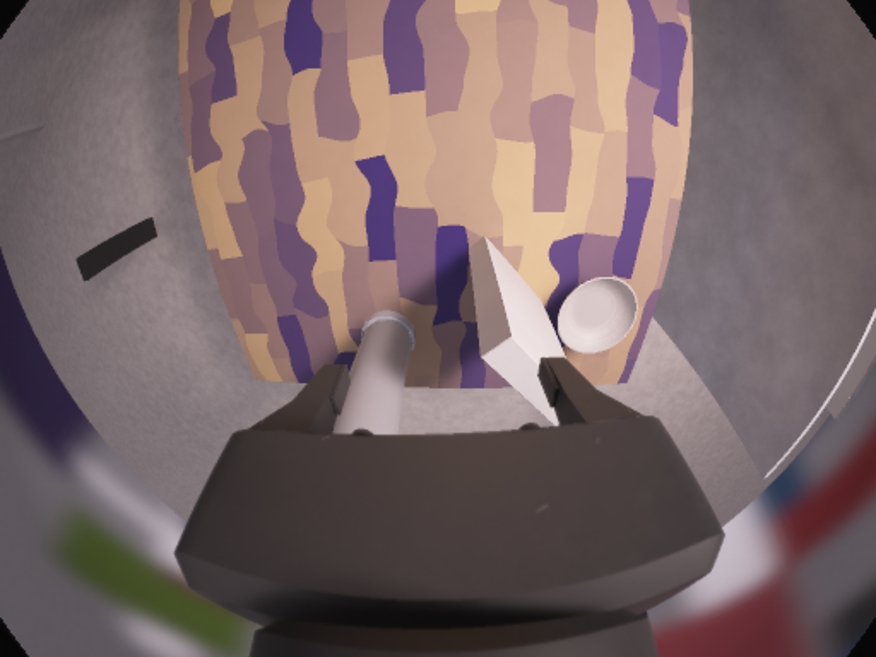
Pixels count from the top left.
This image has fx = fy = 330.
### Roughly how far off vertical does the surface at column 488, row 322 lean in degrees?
About 0°.

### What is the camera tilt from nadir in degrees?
About 34°.

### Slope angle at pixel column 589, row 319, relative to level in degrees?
About 1°.

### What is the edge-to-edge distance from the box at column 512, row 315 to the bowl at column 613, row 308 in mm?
About 23 millimetres.

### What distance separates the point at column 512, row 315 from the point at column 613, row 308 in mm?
About 313 millimetres.

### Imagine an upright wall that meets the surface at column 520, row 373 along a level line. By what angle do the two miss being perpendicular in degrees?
About 0°.

